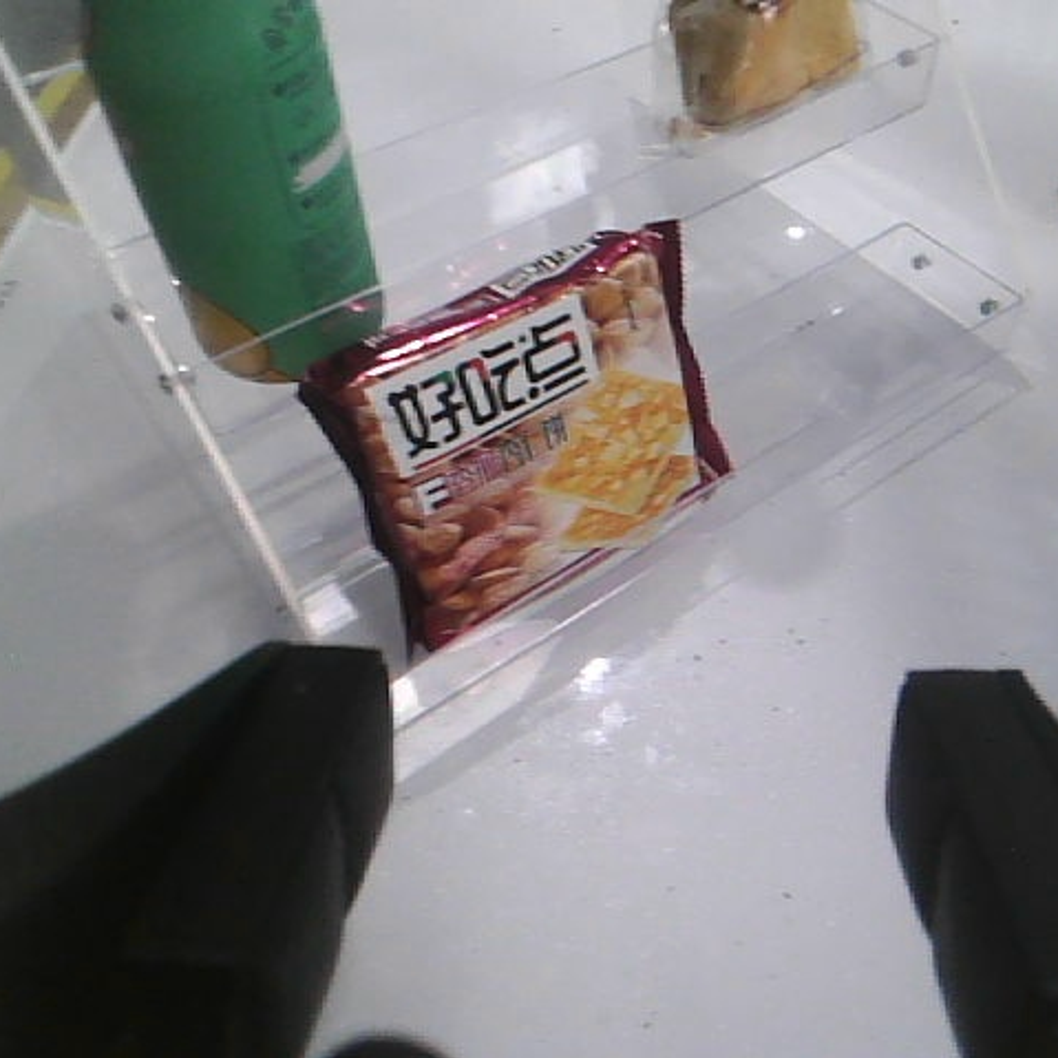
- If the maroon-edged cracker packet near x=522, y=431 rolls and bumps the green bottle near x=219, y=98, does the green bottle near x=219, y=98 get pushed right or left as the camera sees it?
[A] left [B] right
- A
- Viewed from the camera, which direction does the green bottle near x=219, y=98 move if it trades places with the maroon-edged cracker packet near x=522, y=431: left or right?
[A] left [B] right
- B
